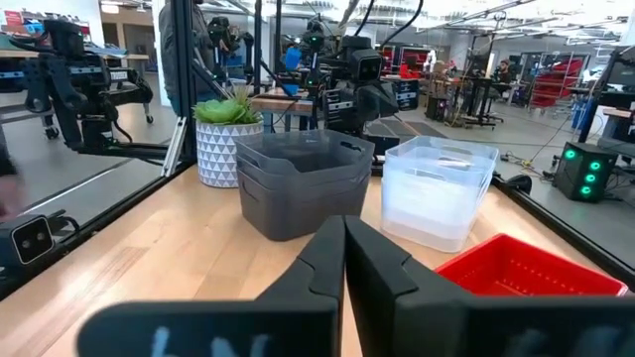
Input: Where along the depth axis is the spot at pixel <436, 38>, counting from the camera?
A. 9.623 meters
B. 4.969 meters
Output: B
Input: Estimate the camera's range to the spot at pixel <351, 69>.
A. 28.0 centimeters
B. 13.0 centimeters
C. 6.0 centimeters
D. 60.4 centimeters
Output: D
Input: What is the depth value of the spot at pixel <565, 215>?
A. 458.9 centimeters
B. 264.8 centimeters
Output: B
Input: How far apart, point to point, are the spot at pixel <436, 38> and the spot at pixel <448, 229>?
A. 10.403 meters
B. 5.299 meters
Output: B
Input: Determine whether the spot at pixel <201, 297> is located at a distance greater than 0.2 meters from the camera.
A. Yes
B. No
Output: A
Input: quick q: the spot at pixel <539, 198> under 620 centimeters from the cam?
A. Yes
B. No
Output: A
